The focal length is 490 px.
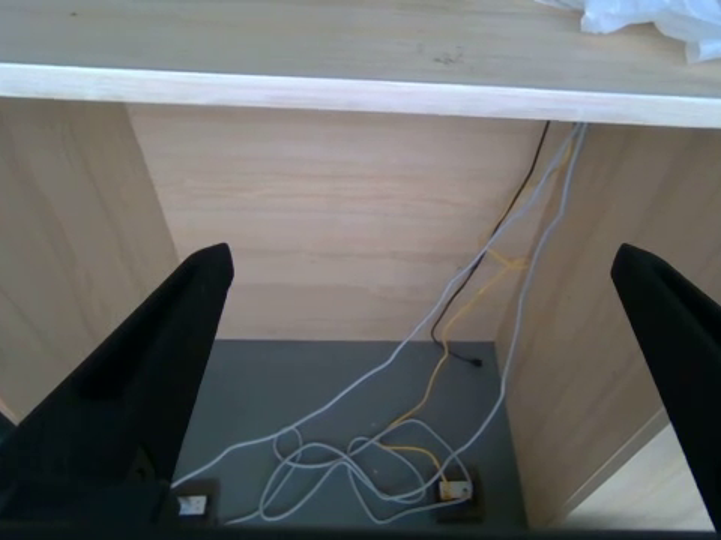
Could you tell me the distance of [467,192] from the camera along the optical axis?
3.092ft

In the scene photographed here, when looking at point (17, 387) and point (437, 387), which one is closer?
point (17, 387)

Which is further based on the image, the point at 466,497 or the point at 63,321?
the point at 466,497

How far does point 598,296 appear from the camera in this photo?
29.50 inches

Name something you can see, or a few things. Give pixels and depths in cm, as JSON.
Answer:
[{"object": "desk", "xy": [211, 30], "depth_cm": 31.6}]

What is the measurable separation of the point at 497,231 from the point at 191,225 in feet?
2.016

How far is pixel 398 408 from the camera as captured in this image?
1.156m

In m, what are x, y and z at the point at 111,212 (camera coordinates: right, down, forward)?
(-0.388, -0.089, 0.806)

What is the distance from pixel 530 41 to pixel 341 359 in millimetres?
997

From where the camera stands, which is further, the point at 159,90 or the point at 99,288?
the point at 99,288

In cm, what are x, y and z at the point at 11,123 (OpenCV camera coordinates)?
(-39.1, -16.5, 58.8)

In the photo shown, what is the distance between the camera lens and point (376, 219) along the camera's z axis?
3.279 ft

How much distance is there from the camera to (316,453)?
109.5cm

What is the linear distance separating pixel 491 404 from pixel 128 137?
3.067 feet

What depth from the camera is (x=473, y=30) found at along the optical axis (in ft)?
1.081

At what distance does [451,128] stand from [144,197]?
0.555 m

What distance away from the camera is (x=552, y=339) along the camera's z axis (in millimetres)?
908

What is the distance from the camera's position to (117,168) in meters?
0.819
